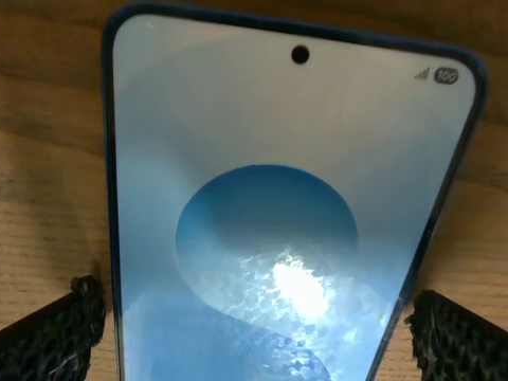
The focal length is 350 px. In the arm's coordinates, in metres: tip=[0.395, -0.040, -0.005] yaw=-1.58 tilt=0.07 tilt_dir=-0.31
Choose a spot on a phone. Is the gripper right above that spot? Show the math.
Phone: pixel (291, 126)
Where the gripper would land: (254, 312)
Error right in the image ≈ 0.008 m
Error up in the image ≈ 0.053 m
Image right, in the arm's axes = (cos(yaw), sin(yaw)) = (cos(-1.58), sin(-1.58)) = (-0.009, -1.000)
Image up, in the arm's axes = (-sin(yaw), cos(yaw)) = (1.000, -0.009)
Move = error right × image right + error up × image up = 0.008 × (-0.009, -1.000) + 0.053 × (1.000, -0.009) = (0.053, -0.008) m
Goal = tip + move = (0.395, -0.040) + (0.053, -0.008) = (0.448, -0.048) m
Length of the move = √(0.053² + (-0.008)²) = 0.054 m
Lined up (within 0.02 m)? 0.054 ≥ 0.02, so no
